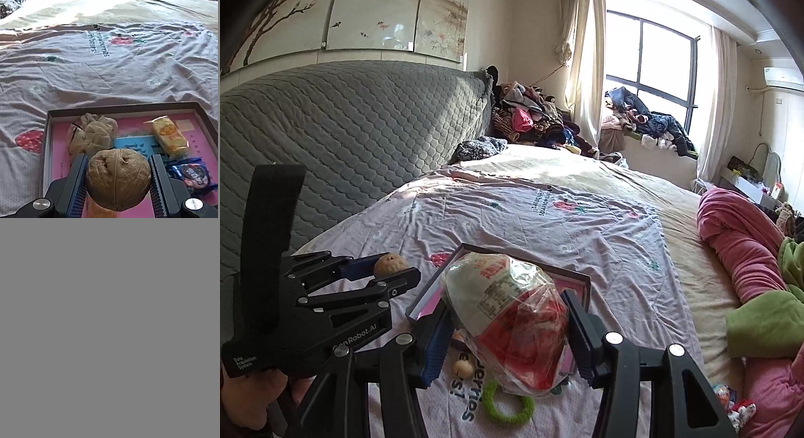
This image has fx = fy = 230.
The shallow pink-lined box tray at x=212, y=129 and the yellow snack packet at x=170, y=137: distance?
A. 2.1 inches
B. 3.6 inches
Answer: B.
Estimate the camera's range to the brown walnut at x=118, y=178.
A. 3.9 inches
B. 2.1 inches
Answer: A.
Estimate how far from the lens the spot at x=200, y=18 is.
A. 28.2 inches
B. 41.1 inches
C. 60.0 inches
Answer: B.
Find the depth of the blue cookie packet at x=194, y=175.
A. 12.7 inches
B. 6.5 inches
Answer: A.
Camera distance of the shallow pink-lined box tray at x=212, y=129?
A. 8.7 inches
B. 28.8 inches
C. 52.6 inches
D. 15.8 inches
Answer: D.
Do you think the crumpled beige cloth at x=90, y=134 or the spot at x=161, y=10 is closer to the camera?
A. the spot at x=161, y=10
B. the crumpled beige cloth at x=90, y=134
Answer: B.
